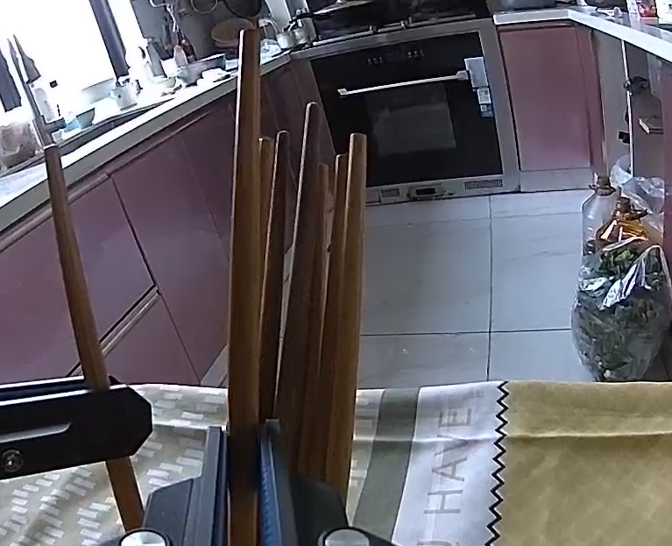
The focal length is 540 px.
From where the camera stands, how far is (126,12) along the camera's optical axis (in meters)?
2.100

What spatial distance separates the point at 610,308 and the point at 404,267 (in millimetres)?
941

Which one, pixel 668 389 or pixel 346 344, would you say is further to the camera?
pixel 668 389

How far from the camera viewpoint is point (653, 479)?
0.742ft

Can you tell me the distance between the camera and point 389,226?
7.615 feet

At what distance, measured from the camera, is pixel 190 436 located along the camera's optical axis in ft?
1.080

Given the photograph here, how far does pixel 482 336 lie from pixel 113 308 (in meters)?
1.024

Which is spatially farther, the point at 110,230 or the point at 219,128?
the point at 219,128

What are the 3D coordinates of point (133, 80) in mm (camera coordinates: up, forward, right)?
(884, 2184, -874)

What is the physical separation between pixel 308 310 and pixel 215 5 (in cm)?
286.2

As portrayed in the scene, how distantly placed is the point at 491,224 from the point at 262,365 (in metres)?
2.126

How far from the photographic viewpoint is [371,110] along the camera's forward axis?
2328 mm

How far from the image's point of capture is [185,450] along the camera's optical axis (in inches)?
12.63

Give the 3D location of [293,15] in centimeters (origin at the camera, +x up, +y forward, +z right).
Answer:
(135.9, 260.6, -17.8)

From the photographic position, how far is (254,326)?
117 millimetres

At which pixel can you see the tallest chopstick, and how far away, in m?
(245, 265), 0.117 m

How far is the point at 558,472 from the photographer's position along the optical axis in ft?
0.809

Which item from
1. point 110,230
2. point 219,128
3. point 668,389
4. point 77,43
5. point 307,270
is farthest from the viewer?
point 77,43
